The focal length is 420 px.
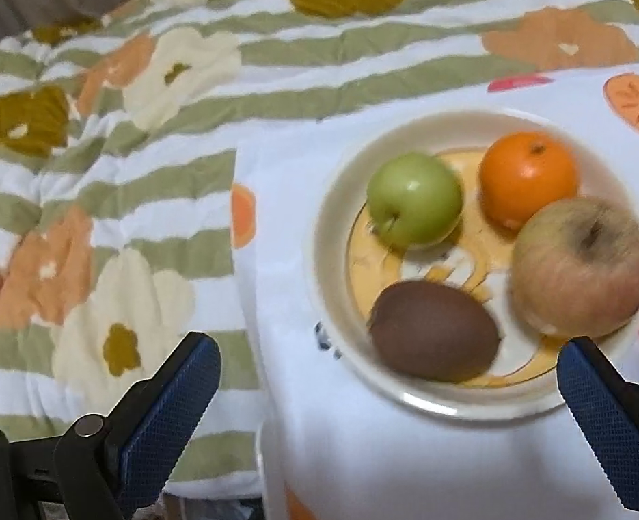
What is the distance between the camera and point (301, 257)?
27.0cm

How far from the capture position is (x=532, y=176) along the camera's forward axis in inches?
7.82

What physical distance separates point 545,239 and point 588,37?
2.045 feet

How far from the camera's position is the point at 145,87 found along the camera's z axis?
2.404 feet

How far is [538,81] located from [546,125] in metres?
0.113

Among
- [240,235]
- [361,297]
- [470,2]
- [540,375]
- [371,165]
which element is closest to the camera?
[540,375]

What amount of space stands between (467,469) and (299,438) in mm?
89

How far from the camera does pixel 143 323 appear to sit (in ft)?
1.691

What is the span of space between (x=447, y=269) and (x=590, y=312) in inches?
3.71

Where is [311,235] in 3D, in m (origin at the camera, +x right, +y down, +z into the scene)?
(-0.005, -0.014, 0.237)

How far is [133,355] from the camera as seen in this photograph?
496 millimetres

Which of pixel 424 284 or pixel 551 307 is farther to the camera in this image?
pixel 424 284

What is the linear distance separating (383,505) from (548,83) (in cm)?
34.3

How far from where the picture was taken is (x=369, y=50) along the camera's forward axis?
2.119ft

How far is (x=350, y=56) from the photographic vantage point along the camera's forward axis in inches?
25.72

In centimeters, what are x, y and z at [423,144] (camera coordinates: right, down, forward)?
(6.8, -7.7, 26.7)

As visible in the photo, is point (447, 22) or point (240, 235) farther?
point (447, 22)

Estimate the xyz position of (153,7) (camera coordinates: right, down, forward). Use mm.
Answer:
(-495, -674, 958)

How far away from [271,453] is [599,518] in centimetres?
17.3

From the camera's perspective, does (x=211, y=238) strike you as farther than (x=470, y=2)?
No

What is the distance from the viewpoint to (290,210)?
0.291 m

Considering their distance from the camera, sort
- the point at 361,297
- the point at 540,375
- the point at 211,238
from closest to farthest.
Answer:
the point at 540,375 < the point at 361,297 < the point at 211,238

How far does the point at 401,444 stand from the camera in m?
0.201
